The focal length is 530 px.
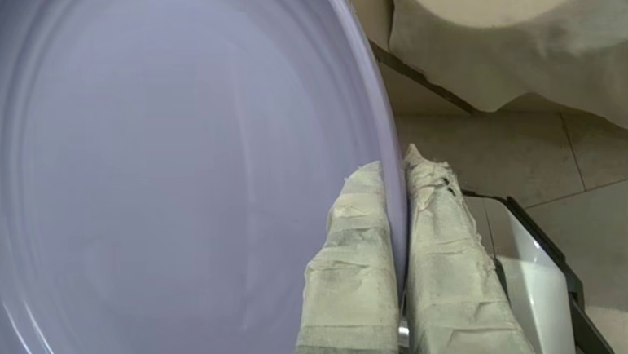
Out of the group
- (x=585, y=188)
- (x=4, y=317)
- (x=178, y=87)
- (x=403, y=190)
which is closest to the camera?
(x=403, y=190)

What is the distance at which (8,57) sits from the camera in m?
0.203

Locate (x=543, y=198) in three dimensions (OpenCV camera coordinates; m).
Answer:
(0.444, 0.042, 0.984)

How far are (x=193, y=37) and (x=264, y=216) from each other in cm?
6.1

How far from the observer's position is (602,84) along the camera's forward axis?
58.2 centimetres

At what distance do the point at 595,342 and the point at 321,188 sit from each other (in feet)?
2.433

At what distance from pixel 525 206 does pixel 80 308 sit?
941 millimetres

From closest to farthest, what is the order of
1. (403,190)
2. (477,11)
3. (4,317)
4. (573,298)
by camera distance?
(403,190) → (4,317) → (477,11) → (573,298)

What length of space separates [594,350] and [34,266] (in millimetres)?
760

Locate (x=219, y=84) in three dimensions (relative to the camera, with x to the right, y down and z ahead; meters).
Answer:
(-0.029, -0.029, 0.169)

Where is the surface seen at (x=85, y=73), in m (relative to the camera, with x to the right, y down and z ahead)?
(-0.081, -0.037, 0.195)

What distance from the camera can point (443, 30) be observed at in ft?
1.962

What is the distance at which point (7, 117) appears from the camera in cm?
21.0

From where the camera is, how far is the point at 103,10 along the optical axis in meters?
0.186

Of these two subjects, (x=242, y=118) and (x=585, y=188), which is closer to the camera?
(x=242, y=118)

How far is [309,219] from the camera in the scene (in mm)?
156

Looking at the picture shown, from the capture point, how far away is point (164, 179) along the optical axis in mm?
185

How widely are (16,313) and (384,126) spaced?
6.85 inches

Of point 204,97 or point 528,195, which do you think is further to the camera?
point 528,195

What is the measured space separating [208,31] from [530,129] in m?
0.953

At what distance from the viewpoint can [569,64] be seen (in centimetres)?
56.6

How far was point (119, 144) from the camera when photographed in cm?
19.2

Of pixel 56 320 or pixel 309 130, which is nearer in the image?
pixel 309 130
